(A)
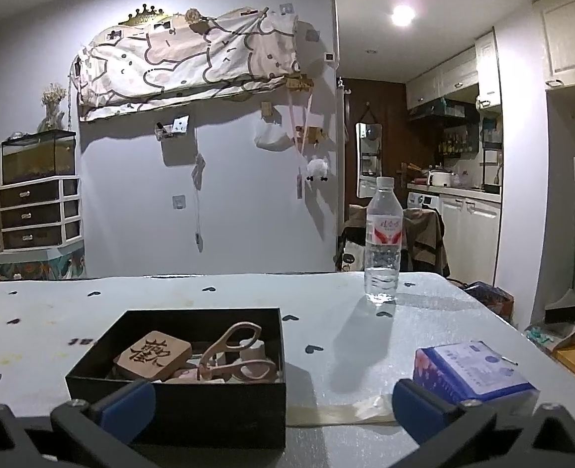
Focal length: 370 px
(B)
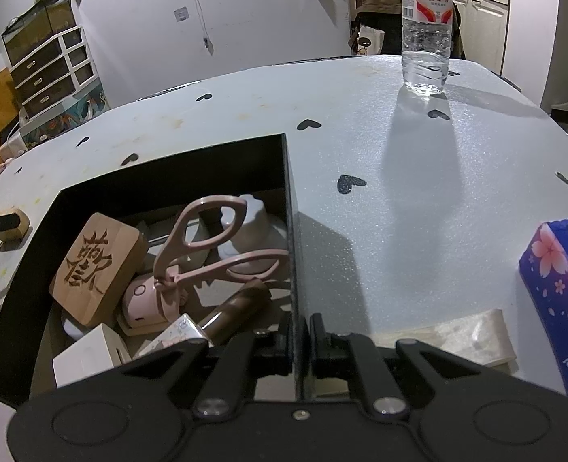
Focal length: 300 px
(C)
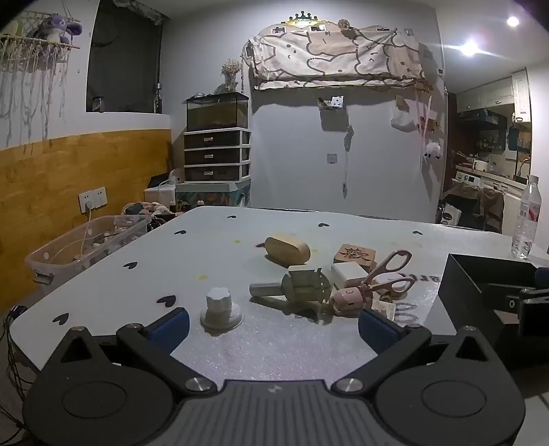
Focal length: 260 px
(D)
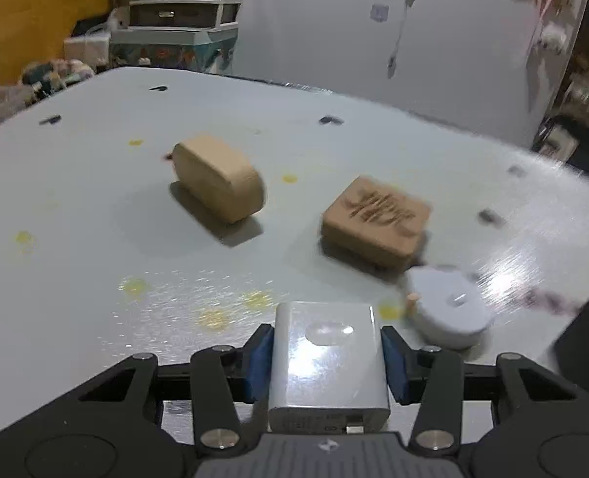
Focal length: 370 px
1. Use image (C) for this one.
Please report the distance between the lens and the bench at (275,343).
That's 0.266 metres.
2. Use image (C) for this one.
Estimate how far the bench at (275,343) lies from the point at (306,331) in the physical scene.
That's roughly 0.041 metres.
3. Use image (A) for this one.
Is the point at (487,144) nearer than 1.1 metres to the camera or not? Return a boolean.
False
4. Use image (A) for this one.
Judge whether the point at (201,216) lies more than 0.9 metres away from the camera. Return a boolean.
True
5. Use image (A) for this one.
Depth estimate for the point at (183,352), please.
Approximately 0.380 metres.
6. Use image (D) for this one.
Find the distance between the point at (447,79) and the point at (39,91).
About 1.227 metres.
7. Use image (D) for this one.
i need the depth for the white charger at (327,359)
That's 0.122 metres.
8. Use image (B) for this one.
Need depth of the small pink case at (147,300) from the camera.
0.171 metres, roughly.
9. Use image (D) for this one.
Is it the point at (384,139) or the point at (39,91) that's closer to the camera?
It looks like the point at (384,139) is nearer.
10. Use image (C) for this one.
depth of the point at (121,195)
1.125 metres or so.
